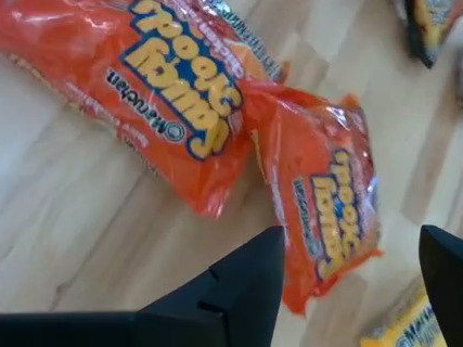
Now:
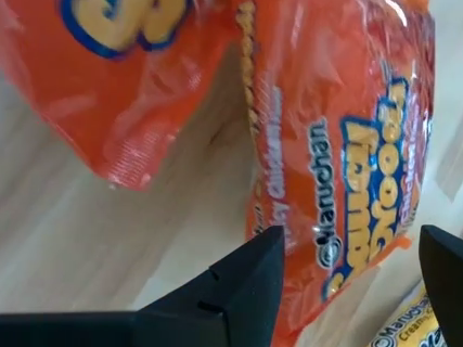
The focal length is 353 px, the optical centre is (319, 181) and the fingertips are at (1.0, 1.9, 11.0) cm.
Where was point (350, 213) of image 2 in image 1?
[323, 226]
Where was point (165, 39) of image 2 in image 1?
[220, 150]
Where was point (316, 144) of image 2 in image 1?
[297, 190]
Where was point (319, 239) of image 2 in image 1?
[306, 241]
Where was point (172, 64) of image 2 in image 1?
[225, 160]
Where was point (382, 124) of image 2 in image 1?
[335, 175]
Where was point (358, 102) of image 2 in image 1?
[317, 165]
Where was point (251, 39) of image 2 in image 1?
[258, 145]
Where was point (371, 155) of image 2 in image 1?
[332, 193]
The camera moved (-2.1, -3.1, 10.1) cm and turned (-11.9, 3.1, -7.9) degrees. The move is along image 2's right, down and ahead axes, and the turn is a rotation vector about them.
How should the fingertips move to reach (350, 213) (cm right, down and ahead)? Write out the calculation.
Match in image 1: (323, 226)
Lens distortion: small
Corrected for the turn = (323, 226) rotated by (11.9, -3.1, 7.9) degrees = (303, 151)
Disparity in y = 151 - 213 = -62 px
Pixels from centre = 151 - 181 = -30 px
Depth = (focal length * move down - pixels from centre * move ahead) / disparity = (353 * (-3.1) - (-30) * 10.1) / (-62) = (-1094.3 - (-303)) / (-62) = -791.3 / (-62) = 12.8 cm
Right of the camera = (x - centre x) * depth / focal length = (350 - 319) * 12.8 / 353 = 1.1 cm
Down from the camera = (y - centre y) * depth / focal length = (213 - 181) * 12.8 / 353 = 1.2 cm
From the fingertips = (right, down, depth) - fingertips = (1.1, 1.2, 12.8) - (1.0, 1.9, 11.0) = (0.1, -0.7, 1.8) cm
Between the fingers? no
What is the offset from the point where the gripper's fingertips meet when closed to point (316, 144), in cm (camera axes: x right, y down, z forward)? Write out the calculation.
Match in image 1: (297, 190)
Lens distortion: small, but the parallax is too slight for a reliable depth
Depth by eye ≈ 11.1 cm
Right of the camera = (x - centre x) * depth / focal length = (316 - 319) * 11.1 / 353 = -0.1 cm
Down from the camera = (y - centre y) * depth / focal length = (144 - 181) * 11.1 / 353 = -1.2 cm
From the fingertips = (right, down, depth) - fingertips = (-0.1, -1.2, 11.1) - (1.0, 1.9, 11.0) = (-1.1, -3.1, 0.1) cm
Between the fingers? no
